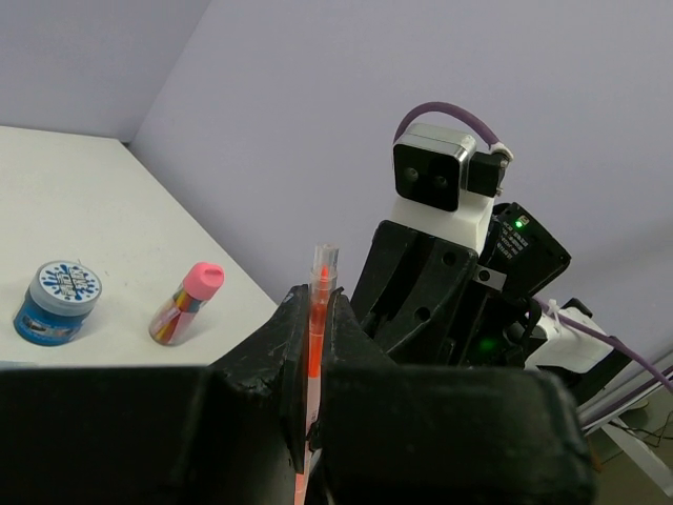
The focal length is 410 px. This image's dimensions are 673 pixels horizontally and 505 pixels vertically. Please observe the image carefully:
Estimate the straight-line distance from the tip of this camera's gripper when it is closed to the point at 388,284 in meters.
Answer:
0.08

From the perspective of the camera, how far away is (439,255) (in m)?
0.22

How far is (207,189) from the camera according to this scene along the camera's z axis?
862mm

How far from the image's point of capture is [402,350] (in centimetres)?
20.5

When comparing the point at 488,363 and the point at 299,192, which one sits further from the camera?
the point at 299,192

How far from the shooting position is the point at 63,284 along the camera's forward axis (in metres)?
0.42

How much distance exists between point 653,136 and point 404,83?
1.239 ft

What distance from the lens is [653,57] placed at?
57.1cm

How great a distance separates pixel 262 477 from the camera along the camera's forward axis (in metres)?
0.06

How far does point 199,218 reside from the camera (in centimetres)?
87.8

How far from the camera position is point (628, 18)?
1.886ft

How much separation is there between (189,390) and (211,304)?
2.192ft

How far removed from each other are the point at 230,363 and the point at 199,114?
0.86 meters

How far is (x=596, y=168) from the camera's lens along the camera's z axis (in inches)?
24.32

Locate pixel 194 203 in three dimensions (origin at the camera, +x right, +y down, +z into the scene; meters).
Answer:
(-0.303, -0.112, 0.877)

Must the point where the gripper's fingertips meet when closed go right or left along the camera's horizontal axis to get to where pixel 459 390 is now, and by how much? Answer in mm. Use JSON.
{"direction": "right", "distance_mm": 16}

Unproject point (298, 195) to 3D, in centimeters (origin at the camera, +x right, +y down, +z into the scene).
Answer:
(-7.4, -11.8, 79.9)

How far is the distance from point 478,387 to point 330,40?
802mm

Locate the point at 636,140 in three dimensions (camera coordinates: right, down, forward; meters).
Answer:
(0.435, -0.168, 0.593)

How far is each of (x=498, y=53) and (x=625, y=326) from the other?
47.2cm

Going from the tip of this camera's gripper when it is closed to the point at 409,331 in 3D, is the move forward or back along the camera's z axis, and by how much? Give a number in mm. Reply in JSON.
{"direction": "forward", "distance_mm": 52}

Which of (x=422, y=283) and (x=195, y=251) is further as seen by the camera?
(x=195, y=251)

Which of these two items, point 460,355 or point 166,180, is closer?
point 460,355

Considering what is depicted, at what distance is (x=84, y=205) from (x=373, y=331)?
0.61 metres

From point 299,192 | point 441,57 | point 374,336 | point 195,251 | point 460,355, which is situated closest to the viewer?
point 374,336

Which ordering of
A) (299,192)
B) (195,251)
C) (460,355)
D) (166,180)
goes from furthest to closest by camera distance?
(166,180)
(299,192)
(195,251)
(460,355)

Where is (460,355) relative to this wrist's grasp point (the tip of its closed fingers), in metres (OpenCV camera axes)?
(0.076, 0.039, 0.085)
